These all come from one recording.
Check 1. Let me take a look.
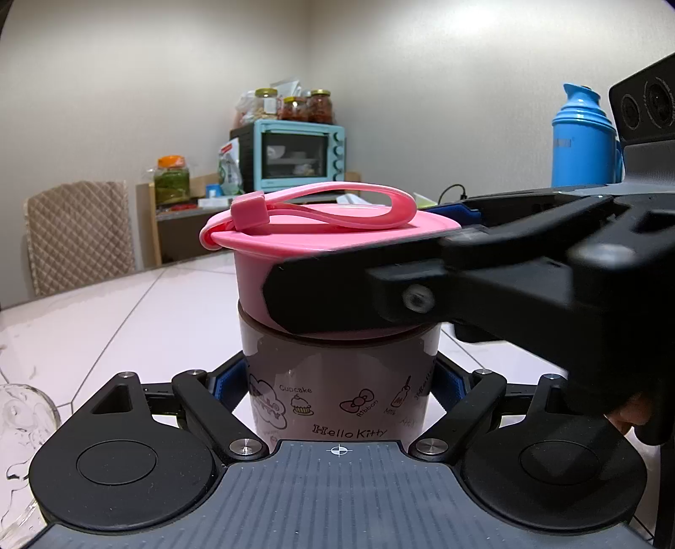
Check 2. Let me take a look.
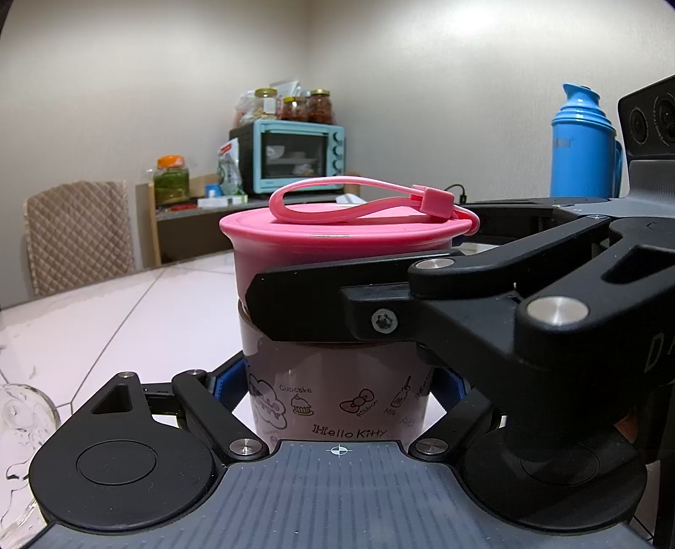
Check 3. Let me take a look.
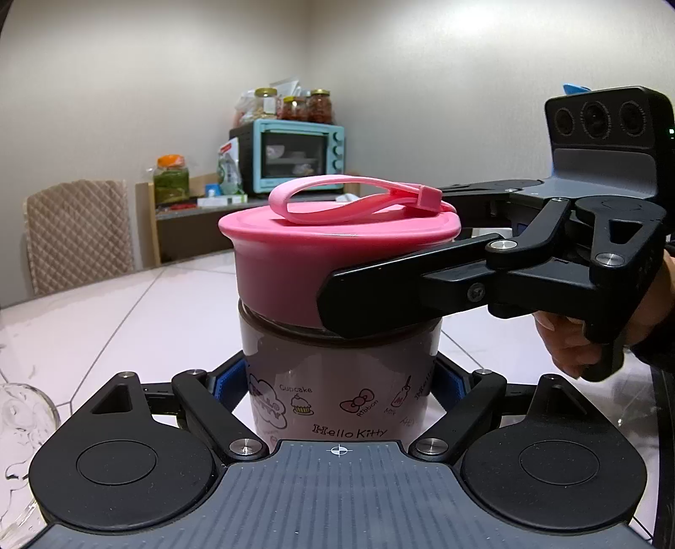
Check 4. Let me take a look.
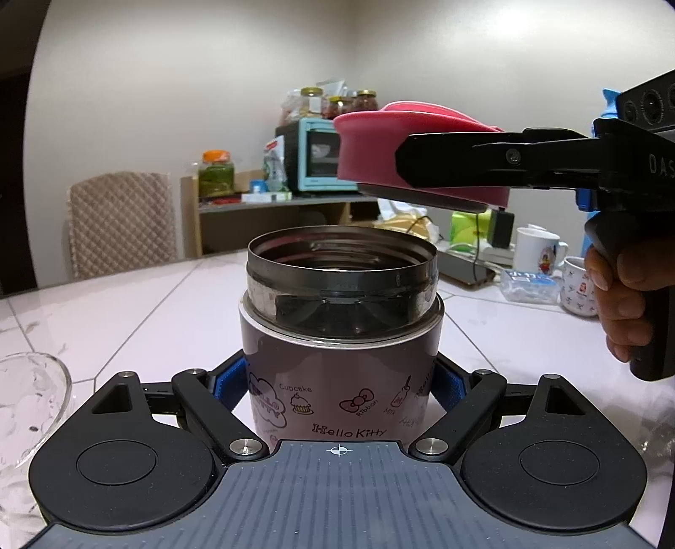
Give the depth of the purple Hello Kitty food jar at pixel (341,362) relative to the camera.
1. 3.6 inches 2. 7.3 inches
1

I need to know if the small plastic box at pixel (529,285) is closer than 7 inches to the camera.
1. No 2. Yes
1

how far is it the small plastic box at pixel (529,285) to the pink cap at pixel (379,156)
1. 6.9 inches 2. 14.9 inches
2

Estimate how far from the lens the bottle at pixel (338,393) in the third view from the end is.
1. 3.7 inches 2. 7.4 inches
1

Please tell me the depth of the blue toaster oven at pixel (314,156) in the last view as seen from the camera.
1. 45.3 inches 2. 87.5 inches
1

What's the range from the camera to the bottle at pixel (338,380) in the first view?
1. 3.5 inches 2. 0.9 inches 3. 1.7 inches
1

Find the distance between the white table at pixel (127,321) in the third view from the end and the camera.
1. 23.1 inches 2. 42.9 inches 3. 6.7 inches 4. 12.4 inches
4

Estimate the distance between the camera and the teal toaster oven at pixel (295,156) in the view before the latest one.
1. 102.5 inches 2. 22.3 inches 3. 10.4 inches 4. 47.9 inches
4

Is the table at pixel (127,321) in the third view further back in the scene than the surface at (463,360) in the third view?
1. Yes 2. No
1

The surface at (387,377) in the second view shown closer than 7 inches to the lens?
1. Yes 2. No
1

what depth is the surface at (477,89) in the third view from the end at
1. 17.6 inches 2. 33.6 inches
2

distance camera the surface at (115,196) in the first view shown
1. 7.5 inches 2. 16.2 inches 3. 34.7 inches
3

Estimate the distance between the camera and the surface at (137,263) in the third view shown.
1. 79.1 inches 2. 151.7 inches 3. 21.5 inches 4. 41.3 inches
4

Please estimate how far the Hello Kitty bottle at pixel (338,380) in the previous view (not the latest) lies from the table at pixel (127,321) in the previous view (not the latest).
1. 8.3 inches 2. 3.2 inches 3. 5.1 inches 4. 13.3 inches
4

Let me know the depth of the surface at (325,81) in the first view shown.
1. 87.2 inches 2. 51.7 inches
2

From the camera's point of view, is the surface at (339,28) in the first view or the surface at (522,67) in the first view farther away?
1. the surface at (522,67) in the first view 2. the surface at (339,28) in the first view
2

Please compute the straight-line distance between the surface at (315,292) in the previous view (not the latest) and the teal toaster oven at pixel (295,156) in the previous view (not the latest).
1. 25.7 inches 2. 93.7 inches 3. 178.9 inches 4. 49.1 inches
4

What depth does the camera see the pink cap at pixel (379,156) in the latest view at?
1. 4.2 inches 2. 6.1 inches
1

